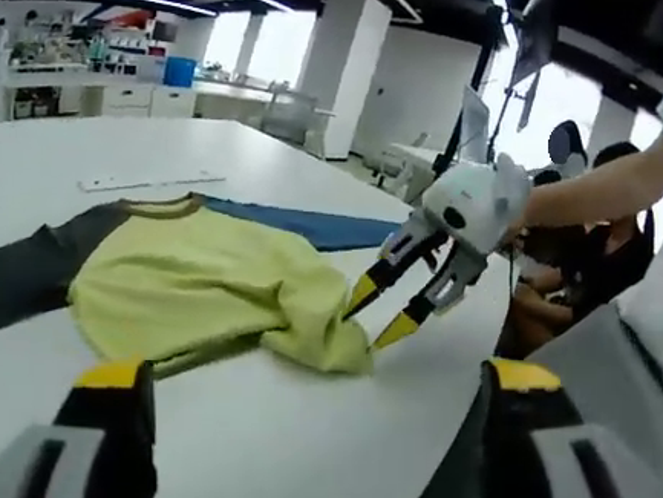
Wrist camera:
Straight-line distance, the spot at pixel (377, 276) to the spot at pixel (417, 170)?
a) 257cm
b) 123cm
a

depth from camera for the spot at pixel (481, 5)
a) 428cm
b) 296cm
b

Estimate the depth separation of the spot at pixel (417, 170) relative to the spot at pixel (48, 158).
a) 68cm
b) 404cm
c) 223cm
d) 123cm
c

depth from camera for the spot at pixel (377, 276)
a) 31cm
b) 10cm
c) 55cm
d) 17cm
a

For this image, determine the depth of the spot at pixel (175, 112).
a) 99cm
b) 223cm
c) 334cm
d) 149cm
b

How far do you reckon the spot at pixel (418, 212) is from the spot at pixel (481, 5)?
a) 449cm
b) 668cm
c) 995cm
a

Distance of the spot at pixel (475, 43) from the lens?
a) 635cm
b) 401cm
b

